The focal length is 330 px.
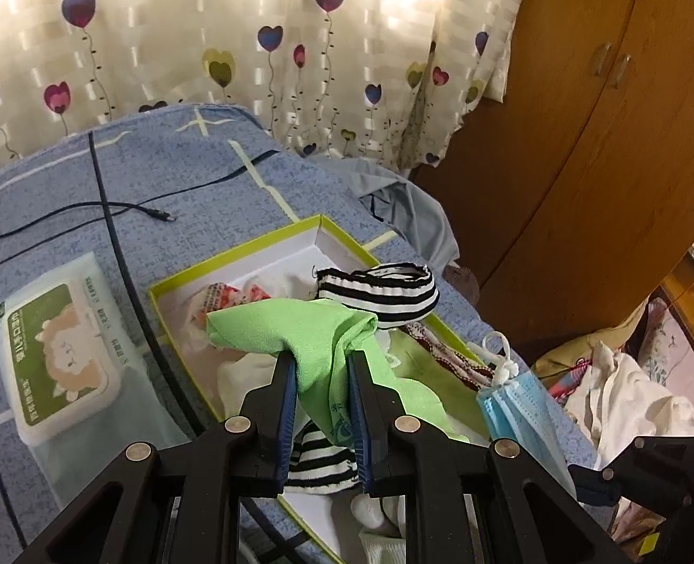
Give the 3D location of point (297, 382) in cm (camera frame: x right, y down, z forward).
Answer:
(-1.7, 3.4, 10.8)

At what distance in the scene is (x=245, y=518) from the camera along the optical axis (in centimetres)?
14.1

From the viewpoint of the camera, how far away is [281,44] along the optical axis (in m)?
0.411

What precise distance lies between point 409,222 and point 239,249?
1.689 feet

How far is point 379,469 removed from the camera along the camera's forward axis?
66 mm

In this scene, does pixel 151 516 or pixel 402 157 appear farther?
pixel 402 157

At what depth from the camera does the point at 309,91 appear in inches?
22.79

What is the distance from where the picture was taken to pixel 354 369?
0.103 m

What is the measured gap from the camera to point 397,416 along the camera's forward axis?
8.3 cm

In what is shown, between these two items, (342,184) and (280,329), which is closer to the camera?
(280,329)

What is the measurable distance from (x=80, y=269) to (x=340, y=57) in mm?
611

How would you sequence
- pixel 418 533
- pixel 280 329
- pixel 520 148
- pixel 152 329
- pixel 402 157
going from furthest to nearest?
pixel 402 157 → pixel 520 148 → pixel 152 329 → pixel 280 329 → pixel 418 533

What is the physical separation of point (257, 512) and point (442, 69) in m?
0.849

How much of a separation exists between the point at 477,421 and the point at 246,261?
192mm

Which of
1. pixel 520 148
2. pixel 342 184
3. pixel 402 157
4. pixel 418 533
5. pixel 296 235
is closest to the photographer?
pixel 418 533

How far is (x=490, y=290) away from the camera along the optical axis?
3.165 ft

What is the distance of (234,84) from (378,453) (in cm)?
56.7

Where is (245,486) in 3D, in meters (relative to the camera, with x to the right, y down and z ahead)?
(-0.022, 0.047, 0.062)

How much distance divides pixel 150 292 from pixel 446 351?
0.614 feet

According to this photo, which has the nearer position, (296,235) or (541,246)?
(296,235)

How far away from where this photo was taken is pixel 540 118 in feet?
2.094

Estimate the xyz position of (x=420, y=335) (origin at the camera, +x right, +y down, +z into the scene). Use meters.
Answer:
(0.047, 0.034, 0.202)

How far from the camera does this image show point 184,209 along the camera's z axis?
0.277 metres
